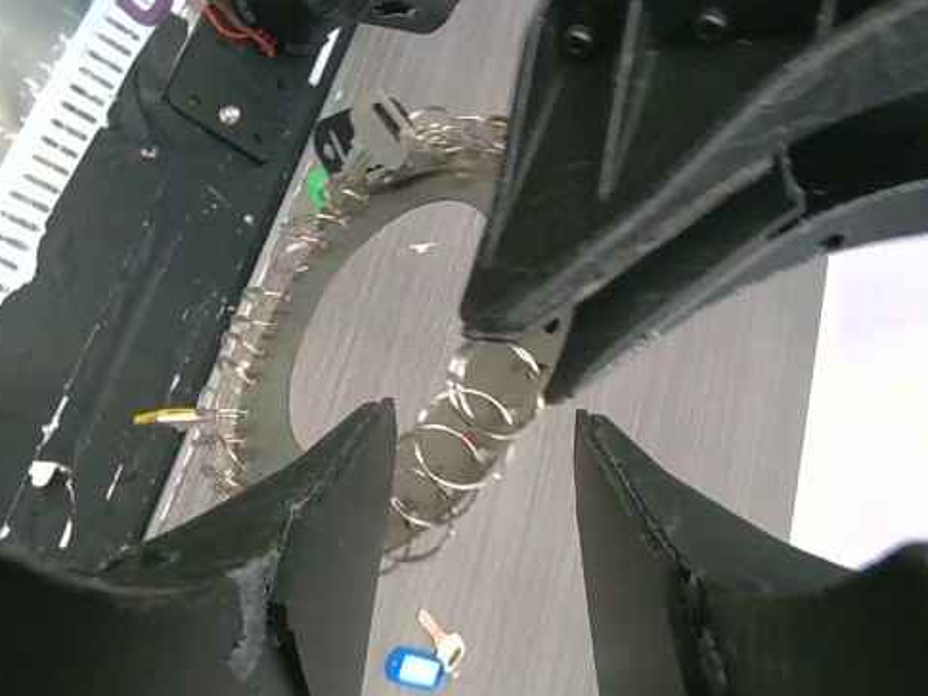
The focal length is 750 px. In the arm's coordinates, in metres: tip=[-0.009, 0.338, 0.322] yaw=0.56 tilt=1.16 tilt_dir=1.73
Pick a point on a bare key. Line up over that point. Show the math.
Bare key: pixel (450, 649)
Going straight down, the gripper lands at: (423, 422)
Offset right in the picture: about 0.250 m
Offset up in the picture: about -0.154 m
Picture right, in the arm's axes = (cos(yaw), sin(yaw)) = (cos(0.56), sin(0.56)) = (0.847, 0.531)
Picture up, in the arm's axes = (-sin(yaw), cos(yaw)) = (-0.531, 0.847)
Move = offset right * picture right + offset up * picture up = 0.250 * (0.847, 0.531) + (-0.154) * (-0.531, 0.847) = (0.294, 0.002) m
New position = tip + move = (-0.009, 0.338) + (0.294, 0.002) = (0.285, 0.340) m
Distance to move = sqrt(0.294^2 + 0.002^2) = 0.294 m
Lined up before moving (within 0.02 m)? 0.294 >= 0.02, so no
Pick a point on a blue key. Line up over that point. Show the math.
Blue key: pixel (412, 668)
Going straight down, the gripper lands at: (423, 422)
Offset right in the picture: about 0.214 m
Offset up in the picture: about -0.159 m
Picture right, in the arm's axes = (cos(yaw), sin(yaw)) = (cos(0.56), sin(0.56)) = (0.847, 0.531)
Picture up, in the arm's axes = (-sin(yaw), cos(yaw)) = (-0.531, 0.847)
Move = offset right * picture right + offset up * picture up = 0.214 * (0.847, 0.531) + (-0.159) * (-0.531, 0.847) = (0.266, -0.021) m
New position = tip + move = (-0.009, 0.338) + (0.266, -0.021) = (0.257, 0.317) m
Distance to move = sqrt(0.266^2 + (-0.021)^2) = 0.267 m
Lined up before moving (within 0.02 m)? 0.267 >= 0.02, so no
